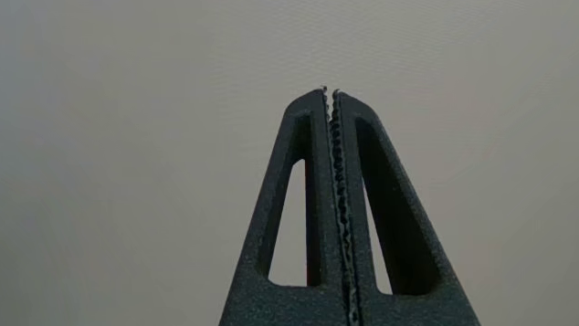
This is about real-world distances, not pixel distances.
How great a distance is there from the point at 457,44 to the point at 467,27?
1.4cm

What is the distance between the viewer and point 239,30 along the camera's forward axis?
0.398 meters

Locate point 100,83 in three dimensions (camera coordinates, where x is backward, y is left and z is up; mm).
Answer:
(-436, 142, 60)

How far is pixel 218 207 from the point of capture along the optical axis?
53.2 cm

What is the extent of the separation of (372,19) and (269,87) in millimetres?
90

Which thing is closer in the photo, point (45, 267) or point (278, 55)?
point (278, 55)

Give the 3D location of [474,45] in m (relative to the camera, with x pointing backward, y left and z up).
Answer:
(-0.398, -0.125, 0.080)

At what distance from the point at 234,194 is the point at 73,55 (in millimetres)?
181

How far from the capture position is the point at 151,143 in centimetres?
47.8

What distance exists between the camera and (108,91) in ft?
1.445

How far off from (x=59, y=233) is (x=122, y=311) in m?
0.146

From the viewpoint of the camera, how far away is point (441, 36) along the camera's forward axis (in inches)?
15.53

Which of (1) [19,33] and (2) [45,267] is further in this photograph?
(2) [45,267]

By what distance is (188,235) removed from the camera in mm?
563

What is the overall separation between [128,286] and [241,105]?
291 mm

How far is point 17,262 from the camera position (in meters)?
0.611

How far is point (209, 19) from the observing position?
39.2cm

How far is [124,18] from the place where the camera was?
39.5cm

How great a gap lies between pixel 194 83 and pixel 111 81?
0.062m

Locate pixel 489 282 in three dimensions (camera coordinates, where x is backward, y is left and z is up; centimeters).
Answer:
(-59.4, -19.7, -11.8)
